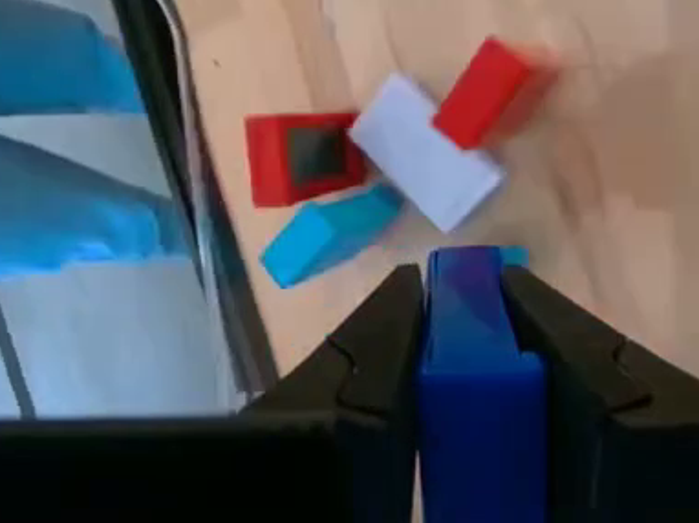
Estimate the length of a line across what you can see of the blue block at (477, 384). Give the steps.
Real size ≈ 1.5 cm
Opposite edges: (418, 384), (546, 384)
Apparent size = 546 − 418 = 128 px
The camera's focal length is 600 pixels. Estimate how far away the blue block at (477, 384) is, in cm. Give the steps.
Depth = focal length × real size ÷ apparent size = 600 × 1.5 ÷ 128 = 7.0 cm
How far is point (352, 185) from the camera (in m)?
0.265
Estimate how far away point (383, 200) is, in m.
0.263
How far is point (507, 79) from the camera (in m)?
0.182
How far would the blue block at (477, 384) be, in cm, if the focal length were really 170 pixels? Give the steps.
Depth = focal length × real size ÷ apparent size = 170 × 1.5 ÷ 128 = 2.0 cm
